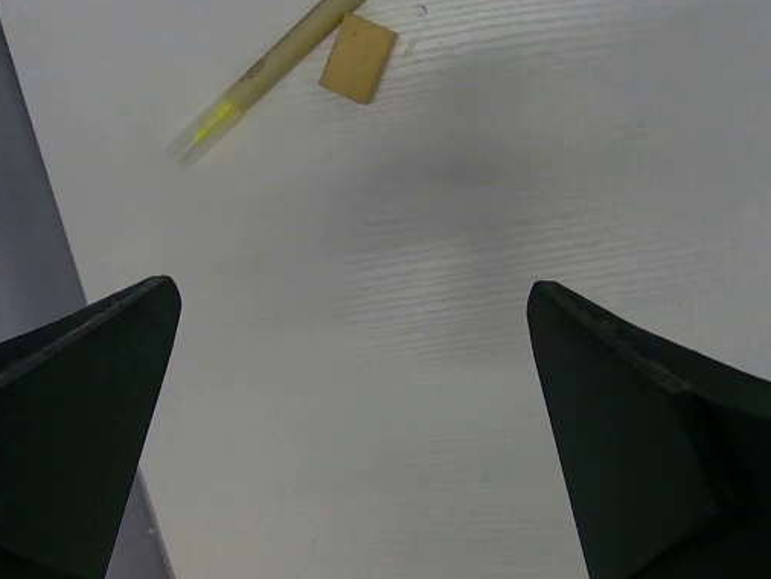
Q: In this image, is the small tan square @ <361, 49> narrower than 10 mm?
A: No.
Q: I want to know how far the small tan square @ <361, 49> is from the camera. Report lengths in mm. A rough figure will do.
A: Close to 244 mm.
